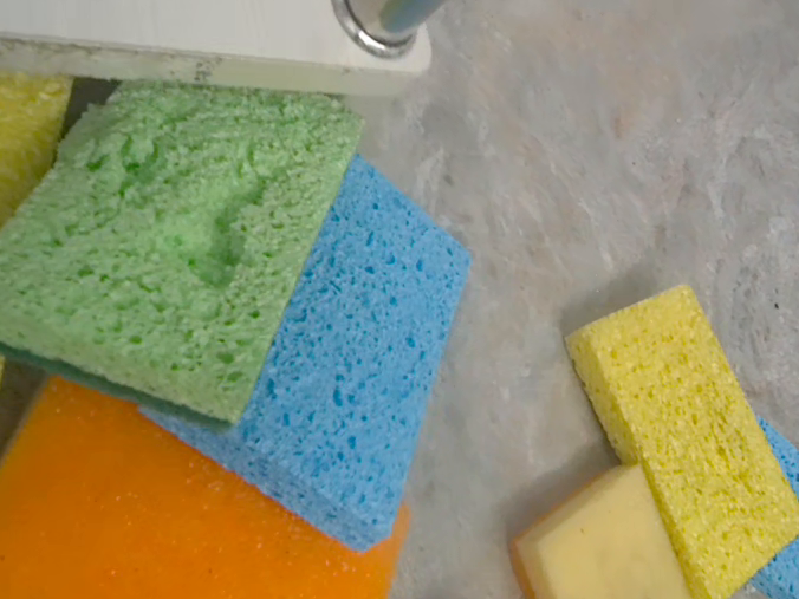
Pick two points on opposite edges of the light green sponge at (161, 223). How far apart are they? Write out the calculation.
Real size ≈ 6.9 cm
Opposite edges: (48, 175), (297, 282)
Apparent size = √((297 − 48)² + (282 − 175)²) = 271 px
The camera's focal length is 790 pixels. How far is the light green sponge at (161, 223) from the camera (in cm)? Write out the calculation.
Distance = focal length × real size / apparent size = 790 × 6.9 / 271 = 20.1 cm
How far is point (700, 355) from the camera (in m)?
0.380
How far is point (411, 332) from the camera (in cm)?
27.5
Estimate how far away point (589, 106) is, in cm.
42.6
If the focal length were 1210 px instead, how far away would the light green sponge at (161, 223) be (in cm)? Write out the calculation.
Distance = focal length × real size / apparent size = 1210 × 6.9 / 271 = 30.8 cm
